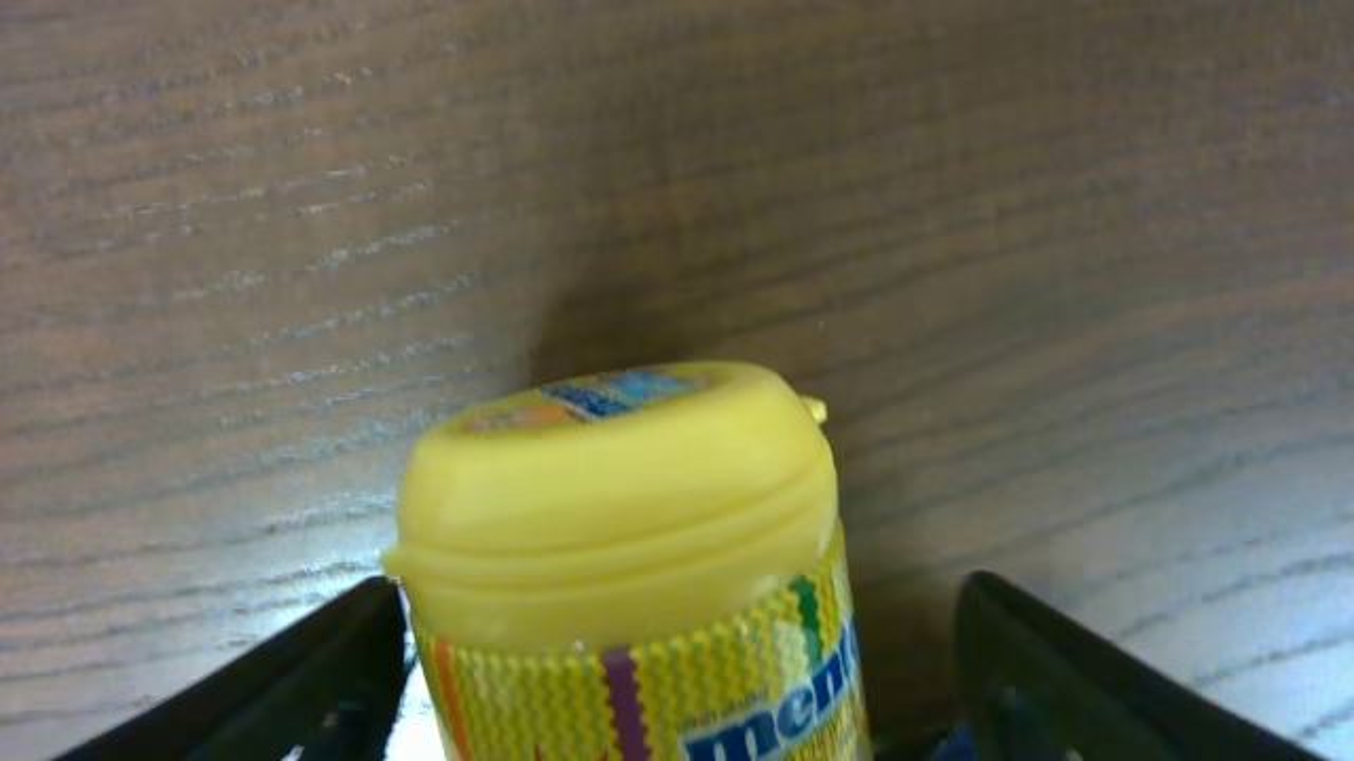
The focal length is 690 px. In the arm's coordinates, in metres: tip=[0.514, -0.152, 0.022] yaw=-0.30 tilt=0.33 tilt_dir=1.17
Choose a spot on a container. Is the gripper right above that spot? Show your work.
Container: at (618, 567)
Where the gripper would land: (669, 629)
Offset right in the picture ≈ -0.007 m
Offset up in the picture ≈ 0.018 m
Picture right, in the arm's axes = (cos(yaw), sin(yaw)) = (cos(-0.30), sin(-0.30)) = (0.955, -0.296)
Picture up, in the arm's axes = (-sin(yaw), cos(yaw)) = (0.296, 0.955)
Move = offset right × picture right + offset up × picture up = -0.007 × (0.955, -0.296) + 0.018 × (0.296, 0.955) = (-0.001, 0.019) m
New position = tip + move = (0.514, -0.152) + (-0.001, 0.019) = (0.513, -0.133) m
Length of the move = √((-0.001)² + 0.019²) = 0.019 m
Lined up (within 0.02 m)? 0.019 < 0.02, so yes
